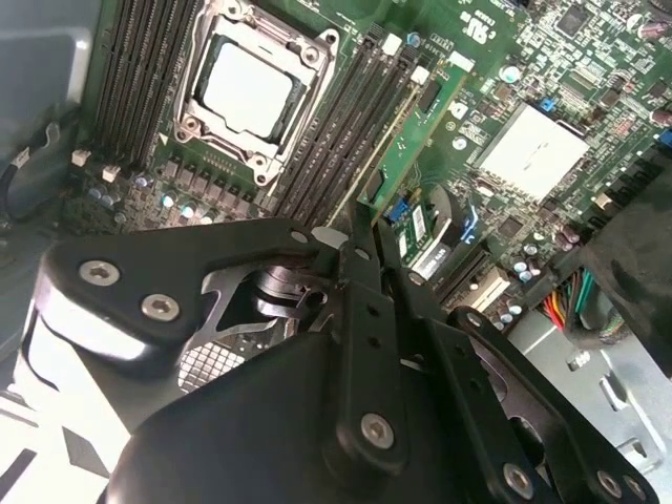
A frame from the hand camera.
**Question:** Where in the image do you see the stick, and how far from the camera (in mm)?
**Answer:** [415, 126], 164 mm

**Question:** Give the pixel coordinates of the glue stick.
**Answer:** The camera can't see the glue stick from here.

**Question:** From the camera, how far is the surface at [195, 357]? Roughly is fine.
**Answer:** I'd estimate 282 mm.

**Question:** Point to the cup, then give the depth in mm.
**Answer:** I can't find the cup in this picture.

